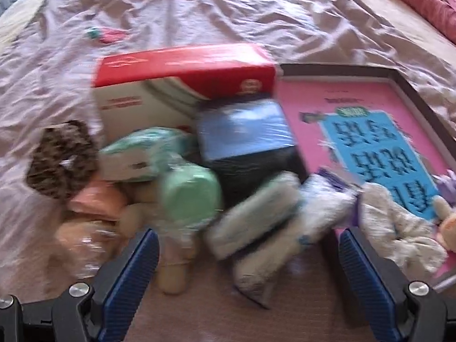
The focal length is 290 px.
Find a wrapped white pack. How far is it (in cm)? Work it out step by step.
Location: (254, 225)
Edge pixels: (209, 248), (300, 184)
Span in the image = √((300 - 209)² + (248 - 184)²) = 111 px
Physical span ≈ 8.1 cm
Distance from the camera = focal length × physical span / span in the image = 290 × 8.1 / 111 = 21.2 cm
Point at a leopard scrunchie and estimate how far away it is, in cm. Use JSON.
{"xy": [61, 158], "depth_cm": 19.2}
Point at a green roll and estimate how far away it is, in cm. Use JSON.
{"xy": [191, 190], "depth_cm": 18.8}
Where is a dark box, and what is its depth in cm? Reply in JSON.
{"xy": [249, 142], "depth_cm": 22.5}
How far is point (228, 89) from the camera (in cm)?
26.0
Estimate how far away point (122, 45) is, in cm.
41.6
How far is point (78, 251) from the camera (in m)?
0.16
